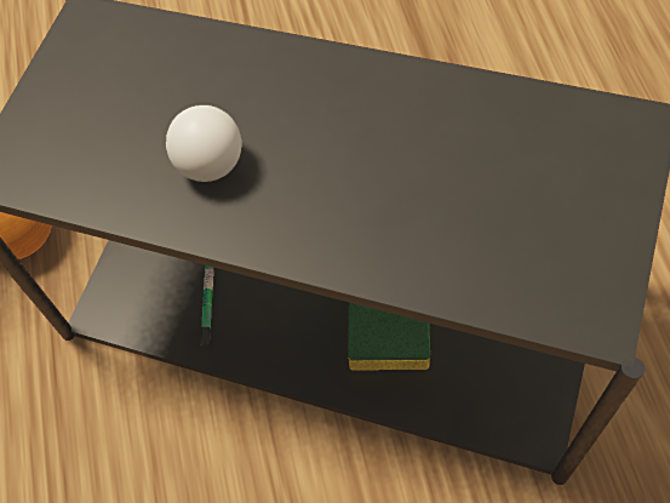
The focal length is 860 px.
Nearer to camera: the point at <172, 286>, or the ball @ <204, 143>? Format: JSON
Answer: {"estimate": "ball @ <204, 143>"}
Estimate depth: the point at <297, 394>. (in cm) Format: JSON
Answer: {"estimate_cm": 64.8}
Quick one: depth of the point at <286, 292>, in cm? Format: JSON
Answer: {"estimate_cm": 69.1}
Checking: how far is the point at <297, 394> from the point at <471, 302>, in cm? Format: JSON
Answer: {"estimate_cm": 23.1}
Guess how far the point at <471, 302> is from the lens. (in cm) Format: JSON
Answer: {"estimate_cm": 45.7}
